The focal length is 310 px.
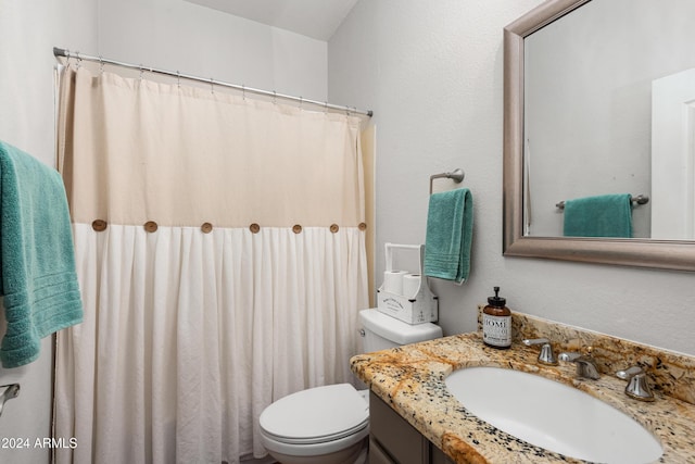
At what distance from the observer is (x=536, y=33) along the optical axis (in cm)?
95

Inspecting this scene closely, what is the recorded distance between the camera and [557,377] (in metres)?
0.76

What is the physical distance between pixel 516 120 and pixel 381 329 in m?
0.92

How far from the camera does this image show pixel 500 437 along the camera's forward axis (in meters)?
0.54

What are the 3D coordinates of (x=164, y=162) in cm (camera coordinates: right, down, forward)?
(-81, -31, 136)

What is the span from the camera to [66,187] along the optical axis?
122 cm

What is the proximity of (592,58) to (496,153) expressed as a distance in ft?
1.12

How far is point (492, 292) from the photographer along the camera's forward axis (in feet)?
3.59

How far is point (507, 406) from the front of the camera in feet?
2.66

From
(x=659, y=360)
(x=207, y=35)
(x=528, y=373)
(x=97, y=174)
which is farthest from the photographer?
(x=207, y=35)

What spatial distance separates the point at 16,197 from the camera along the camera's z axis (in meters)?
0.59

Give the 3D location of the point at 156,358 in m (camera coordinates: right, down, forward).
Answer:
(-0.81, 0.54, 1.30)

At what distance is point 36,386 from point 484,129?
68.6 inches

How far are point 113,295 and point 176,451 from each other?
73 cm

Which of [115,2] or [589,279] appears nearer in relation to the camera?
[589,279]

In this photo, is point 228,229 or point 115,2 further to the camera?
point 115,2

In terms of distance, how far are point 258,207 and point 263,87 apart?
106cm

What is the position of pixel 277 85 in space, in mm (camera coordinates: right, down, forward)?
(-494, -1033, 2156)

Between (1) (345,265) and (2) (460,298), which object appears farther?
(1) (345,265)

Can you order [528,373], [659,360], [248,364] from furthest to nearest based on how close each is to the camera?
[248,364] > [528,373] > [659,360]

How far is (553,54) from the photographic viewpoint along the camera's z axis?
0.92m

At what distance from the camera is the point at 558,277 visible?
0.90 m

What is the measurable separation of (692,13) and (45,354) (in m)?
2.09
